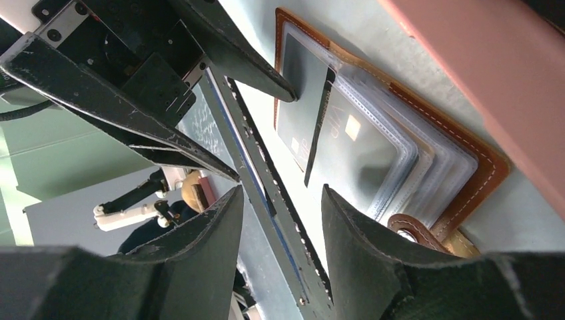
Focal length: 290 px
Give me the range from the camera to point [258, 197]. Answer in a sentence.
I'd say 36.9 cm.

Please tell me the depth of point [531, 37] as seen from the camera. Tell me briefly.
Roughly 7.0 cm from the viewpoint.

Give the depth of point [340, 221] relative to the camera. Tell me briefly.
10.3 cm from the camera.

I'd like to know which is nearer the camera: point [366, 159] or point [470, 201]. Answer in a sentence.
Point [470, 201] is in front.

